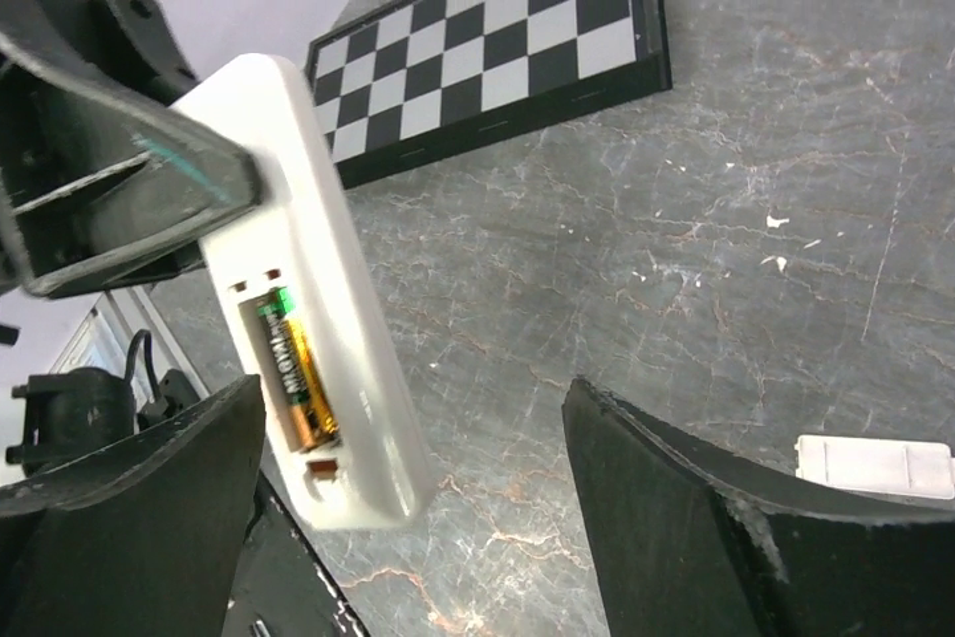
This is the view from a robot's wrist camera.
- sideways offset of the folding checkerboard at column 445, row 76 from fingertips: Right: 2.1cm
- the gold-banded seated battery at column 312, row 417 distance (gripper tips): 3.0cm
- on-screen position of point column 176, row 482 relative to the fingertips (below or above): Below
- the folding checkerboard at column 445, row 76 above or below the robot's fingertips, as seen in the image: Above
